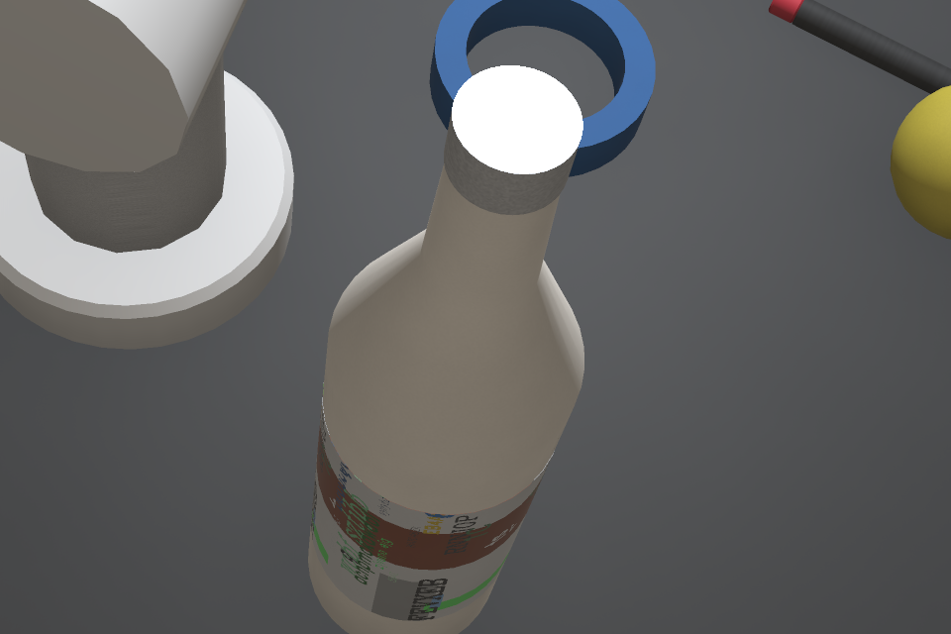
the bottle at (450, 374) distance from lens ... 396 mm
the point at (356, 41) distance from lens ... 718 mm
the point at (356, 389) distance from lens ... 417 mm
the point at (458, 422) distance from lens ... 406 mm
the point at (450, 157) distance from lens ... 340 mm
the point at (216, 75) distance from lens ... 552 mm
range offset the point at (396, 610) behind the point at (337, 455) ... 80 mm
